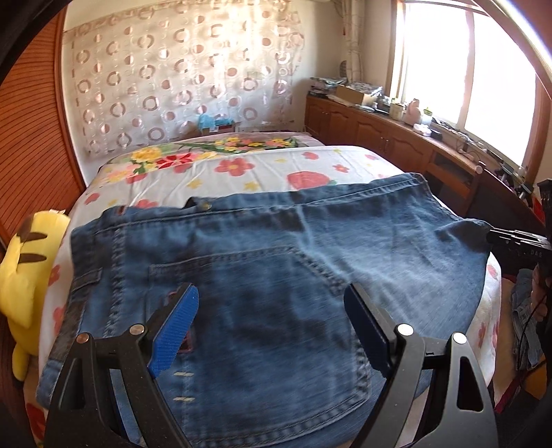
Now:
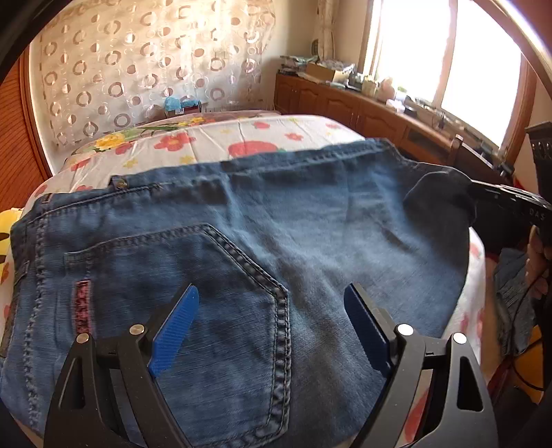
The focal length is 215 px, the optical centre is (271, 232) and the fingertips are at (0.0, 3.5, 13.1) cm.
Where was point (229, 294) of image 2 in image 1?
[317, 299]
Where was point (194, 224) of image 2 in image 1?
[282, 246]
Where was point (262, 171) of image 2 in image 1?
[326, 203]
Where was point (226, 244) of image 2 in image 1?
[311, 262]
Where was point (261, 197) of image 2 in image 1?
[327, 226]
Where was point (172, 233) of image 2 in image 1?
[265, 252]
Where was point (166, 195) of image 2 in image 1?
[249, 219]
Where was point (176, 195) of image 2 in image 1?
[258, 220]
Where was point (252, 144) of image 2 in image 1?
[307, 175]
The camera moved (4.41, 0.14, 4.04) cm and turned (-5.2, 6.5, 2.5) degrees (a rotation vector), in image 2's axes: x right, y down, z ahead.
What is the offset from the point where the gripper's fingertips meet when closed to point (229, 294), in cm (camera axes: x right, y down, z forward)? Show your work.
In image 1: (317, 299)
Lens distortion: too large to triangulate
Depth by eye: about 12.1 cm
Right of the camera: about -2.5 cm
Down from the camera: about 3.7 cm
From the fingertips = (right, down, depth) - fingertips = (-2.5, 3.7, 12.1) - (0.0, 3.5, 13.1) = (-2.5, 0.2, -1.0) cm
Would closing now pinch that exact spot? maybe
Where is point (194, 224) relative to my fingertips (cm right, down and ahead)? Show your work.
In image 1: (282, 246)
Lens distortion: small
Corrected for the turn = (282, 246) rotated by (5.2, -6.5, -2.5) degrees = (258, 226)
Disparity in x = 258 - 194 = 64 px
Pixels from centre = 258 - 271 = -13 px
Depth = (focal length * move right - pixels from centre * move ahead) / disparity = (215 * 4.41 - (-13) * 4.04) / 64 = (948.15 - (-52.52)) / 64 = 1000.67 / 64 = 15.6 cm
Right of the camera: about -5.9 cm
Down from the camera: about -0.6 cm
From the fingertips = (right, down, depth) - fingertips = (-5.9, -0.6, 15.6) - (0.0, 3.5, 13.1) = (-5.9, -4.1, 2.5) cm
Would closing now pinch that exact spot? no
